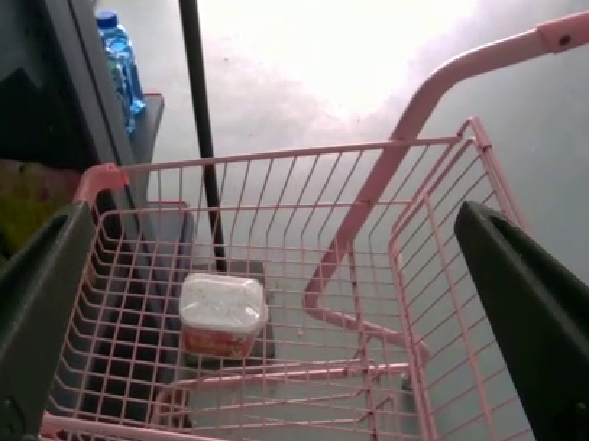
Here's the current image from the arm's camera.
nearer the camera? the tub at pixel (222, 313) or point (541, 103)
The tub at pixel (222, 313) is in front.
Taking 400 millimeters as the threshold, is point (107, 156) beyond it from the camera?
yes
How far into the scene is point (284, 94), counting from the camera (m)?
The depth is 1.990 meters.
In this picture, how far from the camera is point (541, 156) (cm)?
It's roughly 182.4 centimeters from the lens.
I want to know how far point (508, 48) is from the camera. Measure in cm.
Close to 53.2 centimeters.
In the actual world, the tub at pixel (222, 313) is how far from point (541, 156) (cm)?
Just about 168.6 centimeters.
